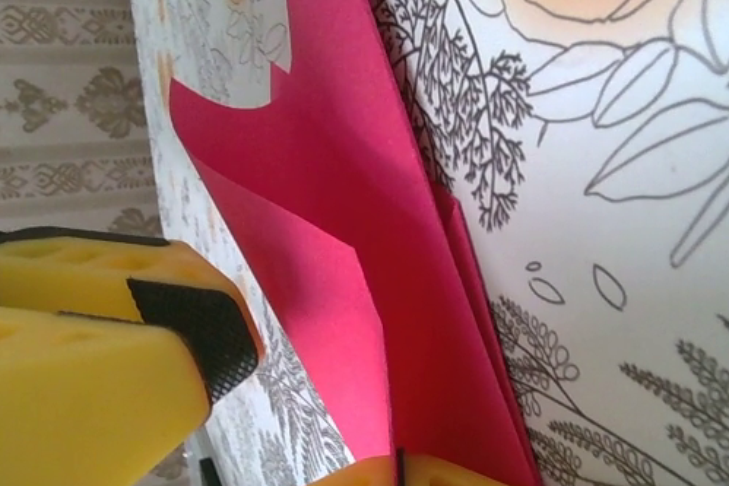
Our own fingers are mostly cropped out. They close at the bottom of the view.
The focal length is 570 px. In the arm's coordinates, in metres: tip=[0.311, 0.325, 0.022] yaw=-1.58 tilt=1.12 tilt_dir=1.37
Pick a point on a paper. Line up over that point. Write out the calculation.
Paper: at (316, 178)
Where the gripper would land: (400, 482)
Gap right in the image: about -0.038 m
Gap up in the image: about 0.046 m
Image right, in the arm's axes = (cos(yaw), sin(yaw)) = (cos(-1.58), sin(-1.58)) = (-0.009, -1.000)
Image up, in the arm's axes = (-sin(yaw), cos(yaw)) = (1.000, -0.009)
Move = gap right * image right + gap up * image up = -0.038 * (-0.009, -1.000) + 0.046 * (1.000, -0.009) = (0.046, 0.038) m
Goal = tip + move = (0.311, 0.325) + (0.046, 0.038) = (0.357, 0.363) m
Length of the move = sqrt(0.046^2 + 0.038^2) = 0.060 m
Lined up before moving (within 0.02 m)? 0.060 >= 0.02, so no
